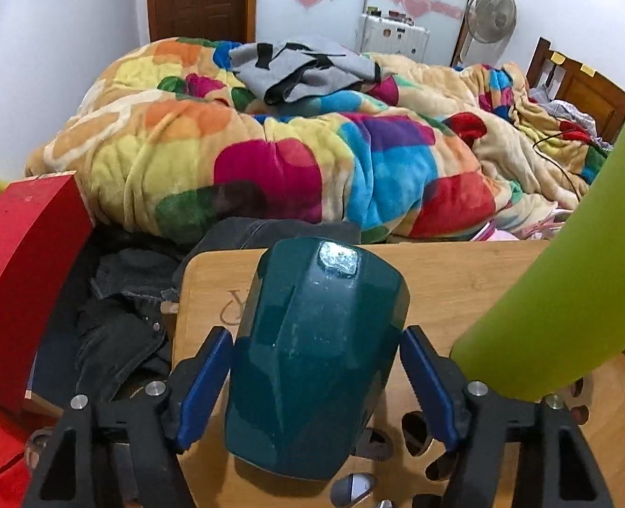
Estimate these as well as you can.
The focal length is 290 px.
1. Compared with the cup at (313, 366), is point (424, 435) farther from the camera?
yes
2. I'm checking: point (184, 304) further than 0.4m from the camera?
no
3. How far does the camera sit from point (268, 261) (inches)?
approx. 4.4in
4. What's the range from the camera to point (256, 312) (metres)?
approx. 0.102m
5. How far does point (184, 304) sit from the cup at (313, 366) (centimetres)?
approx. 11.2cm
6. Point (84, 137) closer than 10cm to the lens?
no
